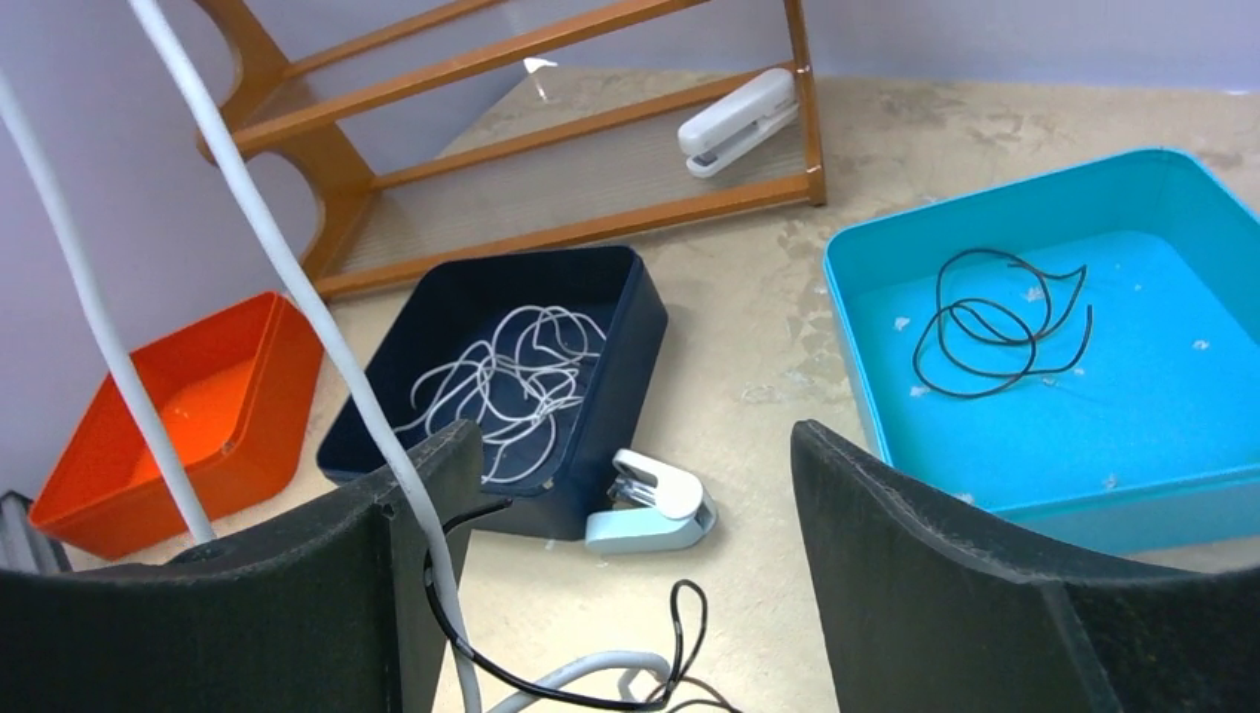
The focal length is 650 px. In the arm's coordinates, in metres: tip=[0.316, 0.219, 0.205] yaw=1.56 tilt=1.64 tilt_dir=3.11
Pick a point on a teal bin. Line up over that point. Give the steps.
Teal bin: at (1104, 453)
Going straight down, the gripper lands at: (793, 684)
Error right in the picture ≈ 0.160 m
Error up in the picture ≈ 0.083 m
Picture right, in the arm's axes = (cos(yaw), sin(yaw)) = (cos(1.56), sin(1.56)) = (0.011, 1.000)
Picture up, in the arm's axes = (-sin(yaw), cos(yaw)) = (-1.000, 0.011)
Move = error right * picture right + error up * picture up = 0.160 * (0.011, 1.000) + 0.083 * (-1.000, 0.011) = (-0.081, 0.161) m
Goal = tip + move = (0.316, 0.219) + (-0.081, 0.161) = (0.235, 0.380) m
Distance to move = sqrt((-0.081)^2 + 0.161^2) = 0.180 m
Lined up already (within 0.02 m)? 0.180 >= 0.02, so no
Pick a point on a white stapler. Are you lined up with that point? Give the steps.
White stapler: at (719, 134)
Going straight down, the gripper lands at: (793, 684)
Error right in the picture ≈ 0.016 m (measured in the arm's xy plane; from this camera angle, the point appears left of the landing spot)
Error up in the picture ≈ 0.370 m
Picture right, in the arm's axes = (cos(yaw), sin(yaw)) = (cos(1.56), sin(1.56)) = (0.011, 1.000)
Picture up, in the arm's axes = (-sin(yaw), cos(yaw)) = (-1.000, 0.011)
Move = error right * picture right + error up * picture up = 0.016 * (0.011, 1.000) + 0.370 * (-1.000, 0.011) = (-0.370, 0.020) m
Goal = tip + move = (0.316, 0.219) + (-0.370, 0.020) = (-0.054, 0.239) m
Distance to move = sqrt((-0.370)^2 + 0.020^2) = 0.371 m
Lined up (within 0.02 m)? 0.371 >= 0.02, so no
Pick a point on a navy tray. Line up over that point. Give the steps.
Navy tray: at (592, 281)
Going straight down, the gripper lands at: (793, 684)
Error right in the picture ≈ -0.095 m
Error up in the picture ≈ 0.272 m
Picture right, in the arm's axes = (cos(yaw), sin(yaw)) = (cos(1.56), sin(1.56)) = (0.011, 1.000)
Picture up, in the arm's axes = (-sin(yaw), cos(yaw)) = (-1.000, 0.011)
Move = error right * picture right + error up * picture up = -0.095 * (0.011, 1.000) + 0.272 * (-1.000, 0.011) = (-0.273, -0.092) m
Goal = tip + move = (0.316, 0.219) + (-0.273, -0.092) = (0.043, 0.127) m
Distance to move = sqrt((-0.273)^2 + (-0.092)^2) = 0.288 m
Lined up already (within 0.02 m)? 0.288 >= 0.02, so no
